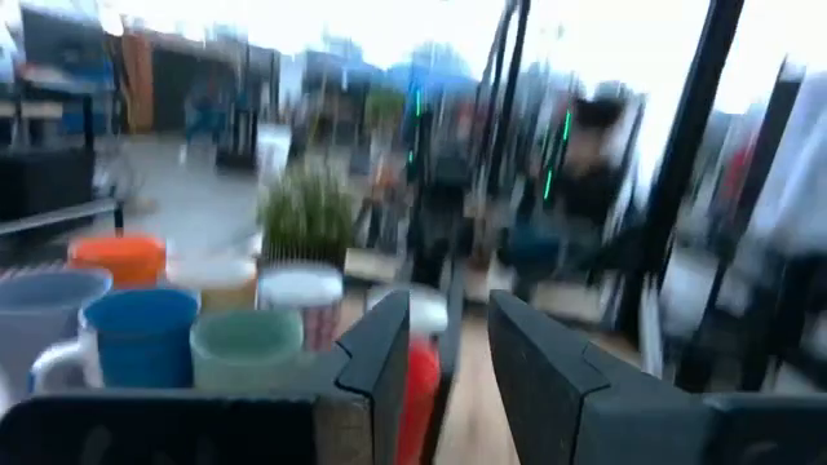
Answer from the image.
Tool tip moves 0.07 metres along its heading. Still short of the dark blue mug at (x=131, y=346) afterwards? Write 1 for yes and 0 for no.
1
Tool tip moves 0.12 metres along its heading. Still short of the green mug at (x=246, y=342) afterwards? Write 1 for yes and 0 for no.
1
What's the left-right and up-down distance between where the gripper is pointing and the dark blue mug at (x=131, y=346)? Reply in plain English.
0.225 metres to the left and 0.129 metres down.
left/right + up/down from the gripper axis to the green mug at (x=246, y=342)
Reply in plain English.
It's 0.156 metres to the left and 0.152 metres down in the gripper's frame.
